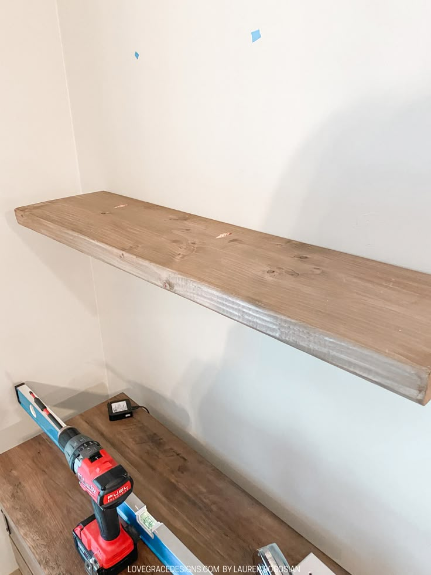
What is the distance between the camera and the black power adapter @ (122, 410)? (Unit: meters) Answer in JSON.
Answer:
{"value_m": 1.120}
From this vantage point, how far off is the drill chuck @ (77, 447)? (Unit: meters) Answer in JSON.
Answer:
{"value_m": 0.839}
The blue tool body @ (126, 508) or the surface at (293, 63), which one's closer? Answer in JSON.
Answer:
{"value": "surface at (293, 63)"}
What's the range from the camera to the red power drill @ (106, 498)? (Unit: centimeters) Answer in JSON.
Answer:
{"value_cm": 78.3}
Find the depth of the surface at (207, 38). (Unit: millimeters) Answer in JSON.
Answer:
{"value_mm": 757}
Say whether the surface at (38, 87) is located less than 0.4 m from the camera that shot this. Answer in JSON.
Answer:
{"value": false}
